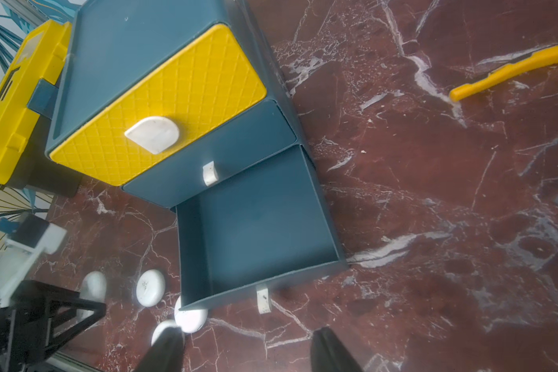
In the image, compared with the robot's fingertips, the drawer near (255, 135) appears higher.
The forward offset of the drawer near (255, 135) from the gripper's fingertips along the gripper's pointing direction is 19 cm.
